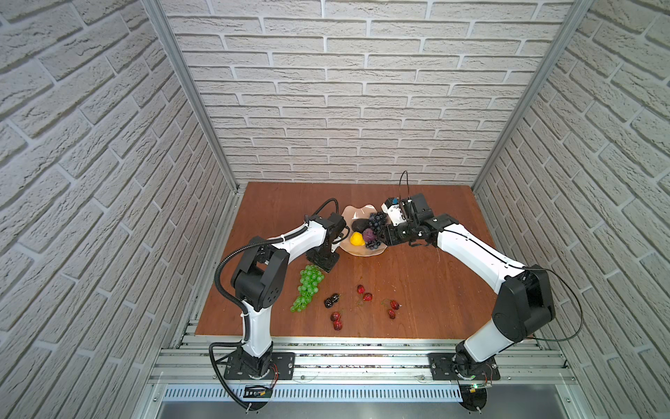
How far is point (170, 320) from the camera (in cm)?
81.7
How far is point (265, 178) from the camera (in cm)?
125.0
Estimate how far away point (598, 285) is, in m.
0.672
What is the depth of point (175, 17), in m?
0.749
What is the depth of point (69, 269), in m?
0.506
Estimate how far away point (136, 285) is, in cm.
67.4
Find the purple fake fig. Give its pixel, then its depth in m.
(368, 234), 1.001 m
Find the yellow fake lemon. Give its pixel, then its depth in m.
(356, 238), 0.999 m
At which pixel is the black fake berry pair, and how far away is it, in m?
(328, 302), 0.861 m
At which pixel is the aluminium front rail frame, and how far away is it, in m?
(334, 370), 0.749 m
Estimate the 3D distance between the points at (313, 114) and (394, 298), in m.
0.759
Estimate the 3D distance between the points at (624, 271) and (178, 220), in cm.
125.6
